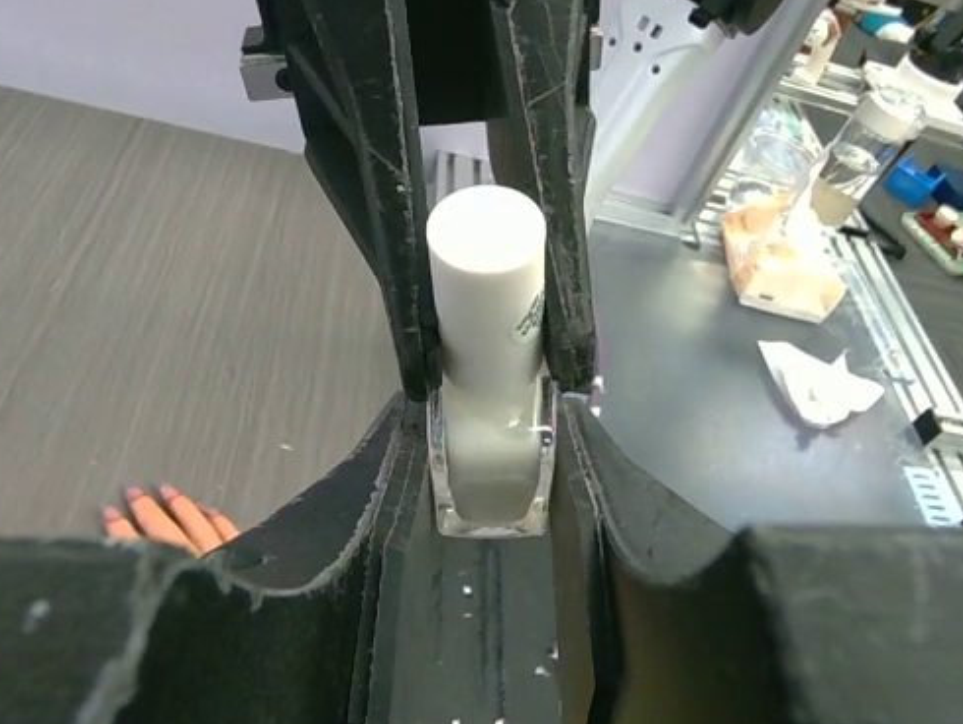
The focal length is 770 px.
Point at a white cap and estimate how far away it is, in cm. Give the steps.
Position in the image: (891, 111)
Edges: (867, 95), (921, 131)
Apparent size = sqrt((921 - 867)^2 + (131 - 95)^2) = 65 px
True size: about 7.1 cm
Depth = focal length * true size / apparent size = 770 * 7.1 / 65 = 84.1 cm
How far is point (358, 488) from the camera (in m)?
0.094
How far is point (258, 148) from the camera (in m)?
0.774
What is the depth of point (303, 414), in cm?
57.4
